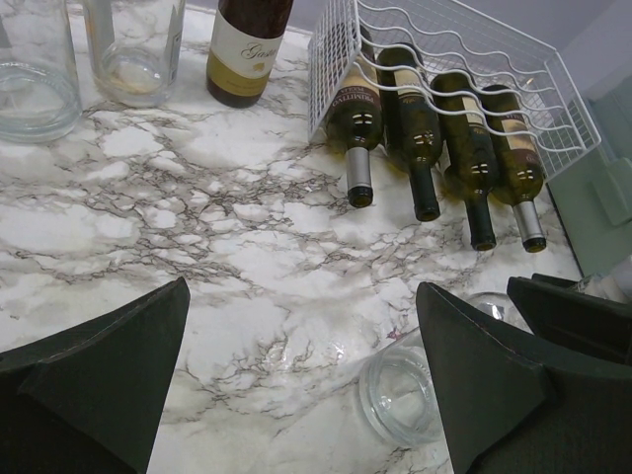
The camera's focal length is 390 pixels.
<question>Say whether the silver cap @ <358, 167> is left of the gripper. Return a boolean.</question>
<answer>False</answer>
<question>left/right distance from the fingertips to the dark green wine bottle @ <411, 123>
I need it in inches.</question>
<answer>5.0 inches right.</answer>
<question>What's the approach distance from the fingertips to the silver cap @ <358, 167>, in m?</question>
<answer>The silver cap @ <358, 167> is 0.267 meters ahead.</answer>
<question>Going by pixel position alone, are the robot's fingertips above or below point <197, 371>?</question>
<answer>In the picture, the robot's fingertips are above point <197, 371>.</answer>
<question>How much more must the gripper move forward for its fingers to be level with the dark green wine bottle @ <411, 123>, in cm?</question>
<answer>Around 35.6 centimeters forward.</answer>
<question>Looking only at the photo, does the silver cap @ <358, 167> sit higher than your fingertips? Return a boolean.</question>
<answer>True.</answer>
